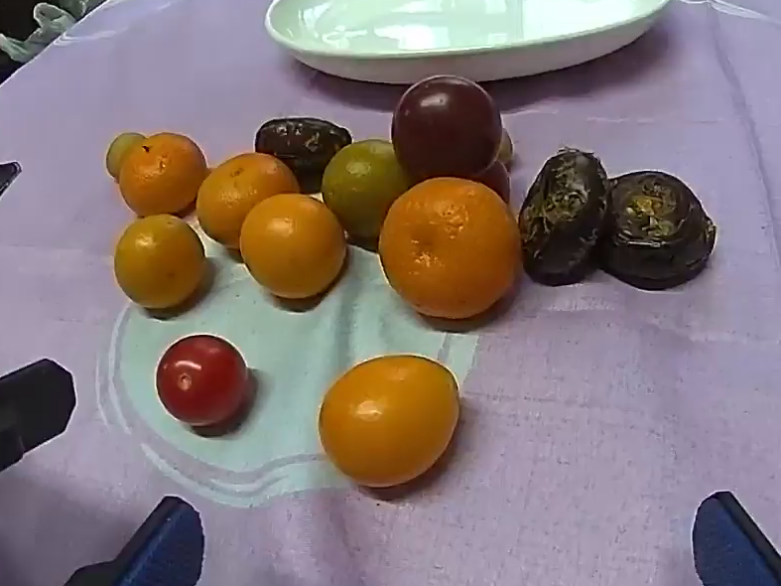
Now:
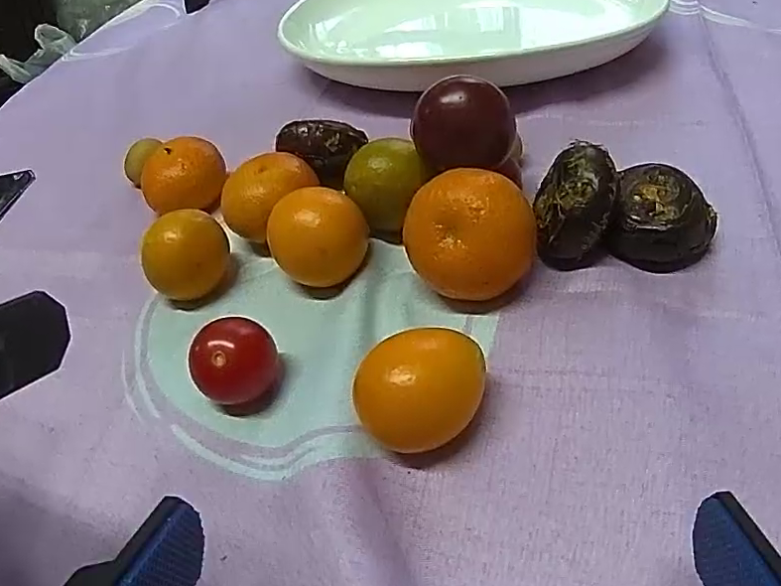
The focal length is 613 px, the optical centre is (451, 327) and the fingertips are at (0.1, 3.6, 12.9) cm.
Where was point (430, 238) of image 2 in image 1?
[406, 254]
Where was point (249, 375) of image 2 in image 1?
[217, 397]
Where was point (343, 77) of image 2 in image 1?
[331, 69]
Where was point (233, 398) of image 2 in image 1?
[201, 420]
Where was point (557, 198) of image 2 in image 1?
[543, 210]
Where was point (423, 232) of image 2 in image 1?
[399, 246]
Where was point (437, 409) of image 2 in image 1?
[405, 443]
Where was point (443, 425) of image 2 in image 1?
[412, 459]
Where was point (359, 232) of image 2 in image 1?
[336, 242]
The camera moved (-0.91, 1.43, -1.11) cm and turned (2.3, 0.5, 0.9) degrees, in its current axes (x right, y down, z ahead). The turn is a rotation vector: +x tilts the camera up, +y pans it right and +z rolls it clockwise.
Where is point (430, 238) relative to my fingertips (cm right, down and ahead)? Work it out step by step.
In image 1: (406, 254)
Lens distortion: small
Without the rotation = (406, 254) rotated by (-2.3, -0.5, -0.9) degrees = (400, 280)
Shift in y = 280 - 238 = 42 px
Pixels from centre = 280 - 327 = -47 px
Depth = (focal length × move down - pixels from centre × move ahead) / shift = (613 × 1.43 - (-47) × (-1.11)) / 42 = (876.59 - 52.17) / 42 = 824.42 / 42 = 19.6 cm
Right of the camera = (x - centre x) × depth / focal length = (430 - 451) × 19.6 / 613 = -0.7 cm
Down from the camera = (y - centre y) × depth / focal length = (238 - 327) × 19.6 / 613 = -2.8 cm
Offset = (right, down, depth) - fingertips = (-0.7, -2.8, 19.6) - (0.1, 3.6, 12.9) = (-0.8, -6.4, 6.7) cm
Between the fingers? no
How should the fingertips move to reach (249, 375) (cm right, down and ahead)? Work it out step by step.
In image 1: (217, 397)
Lens distortion: small
Without the rotation = (217, 397) rotated by (-2.3, -0.5, -0.9) degrees = (211, 426)
Shift in y = 426 - 375 = 51 px
Pixels from centre = 426 - 327 = 99 px
Depth = (focal length × move down - pixels from centre × move ahead) / shift = (613 × 1.43 - 99 × (-1.11)) / 51 = (876.59 - (-109.89)) / 51 = 986.48 / 51 = 19.3 cm
Right of the camera ≈ -6.6 cm
Down from the camera ≈ 1.6 cm
Offset = (right, down, depth) - fingertips = (-6.6, 1.6, 19.3) - (0.1, 3.6, 12.9) = (-6.7, -2.0, 6.4) cm
Between the fingers? no
